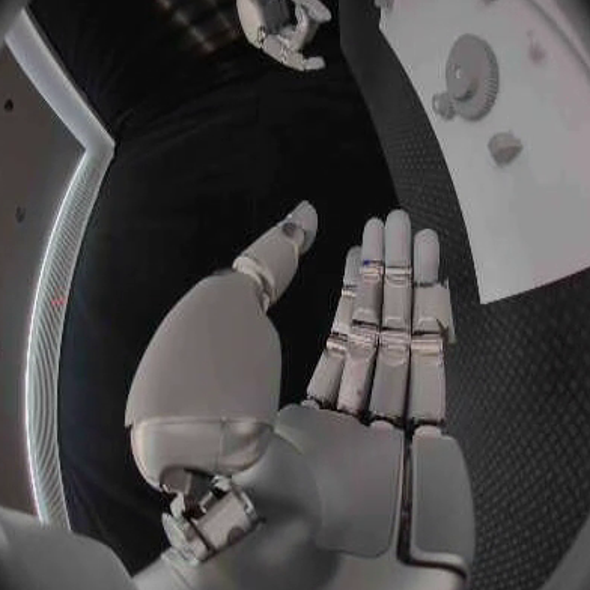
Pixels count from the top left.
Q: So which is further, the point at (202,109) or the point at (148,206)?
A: point at (202,109)
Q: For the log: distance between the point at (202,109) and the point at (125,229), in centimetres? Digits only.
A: 82.3
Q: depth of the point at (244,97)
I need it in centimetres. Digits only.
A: 103.6
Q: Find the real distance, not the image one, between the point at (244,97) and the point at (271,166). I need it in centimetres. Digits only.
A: 63.1
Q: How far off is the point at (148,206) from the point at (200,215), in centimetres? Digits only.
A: 43.7
